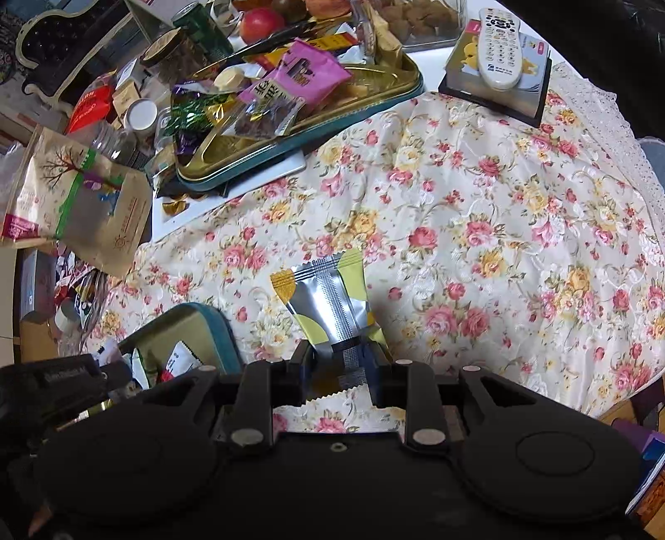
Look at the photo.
What is the depth value of the point at (97, 307)? Roughly is fine.
35 cm
What is the depth value of the flowery cloth located at (477, 232)? Roughly is fine.
26 cm
What is the depth value of the point at (270, 241)? Roughly is fine.
32 cm
What is the depth value of the point at (432, 217)? Roughly is fine.
27 cm
What is the depth value of the point at (575, 435)? Roughly is fine.
5 cm
What is the depth value of the point at (309, 227)? Roughly is fine.
31 cm
Depth of the point at (95, 135) from the viewer? Roughly is fine.
30 cm
how far away is the point at (356, 455) from the camera in this shot
Roughly is fine.
5 cm
